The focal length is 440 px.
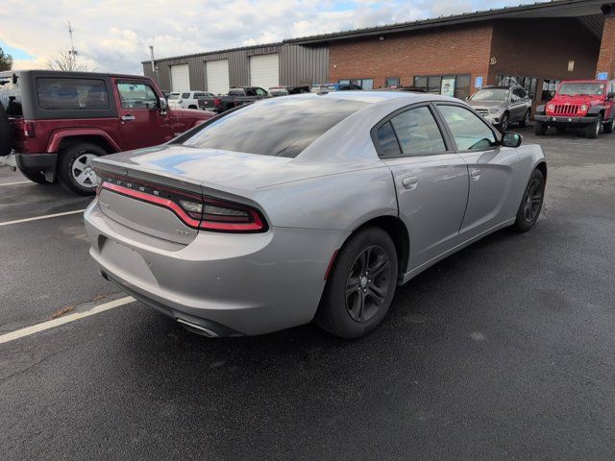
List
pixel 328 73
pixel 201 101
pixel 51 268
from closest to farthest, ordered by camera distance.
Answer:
pixel 51 268, pixel 201 101, pixel 328 73

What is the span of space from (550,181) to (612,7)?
17.5 meters

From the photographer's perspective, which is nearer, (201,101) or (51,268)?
(51,268)

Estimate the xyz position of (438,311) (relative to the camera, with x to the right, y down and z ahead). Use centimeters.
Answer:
(98, 60, 331)

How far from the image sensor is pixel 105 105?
7297mm

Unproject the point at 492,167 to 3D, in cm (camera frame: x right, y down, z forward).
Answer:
(165, -56, 396)

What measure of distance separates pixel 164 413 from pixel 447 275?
267 centimetres

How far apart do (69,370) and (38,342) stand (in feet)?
1.55

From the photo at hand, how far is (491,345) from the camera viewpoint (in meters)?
2.85

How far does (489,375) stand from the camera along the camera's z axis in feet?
8.36

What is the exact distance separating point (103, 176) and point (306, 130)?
1.35 meters

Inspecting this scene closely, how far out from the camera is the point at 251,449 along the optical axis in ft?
6.63

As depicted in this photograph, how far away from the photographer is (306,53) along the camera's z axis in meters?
32.1

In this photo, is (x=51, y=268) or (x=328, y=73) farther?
(x=328, y=73)

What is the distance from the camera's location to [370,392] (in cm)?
241

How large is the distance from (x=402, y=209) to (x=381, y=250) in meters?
0.30

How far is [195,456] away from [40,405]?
94 centimetres

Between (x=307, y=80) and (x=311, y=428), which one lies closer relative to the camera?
(x=311, y=428)

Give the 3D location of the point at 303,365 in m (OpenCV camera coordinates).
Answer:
(-0.03, 0.81, 2.65)

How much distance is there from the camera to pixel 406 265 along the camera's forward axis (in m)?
3.15

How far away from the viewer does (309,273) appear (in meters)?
2.36

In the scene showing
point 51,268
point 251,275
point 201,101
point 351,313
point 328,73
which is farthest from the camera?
point 328,73

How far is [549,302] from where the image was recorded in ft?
11.3
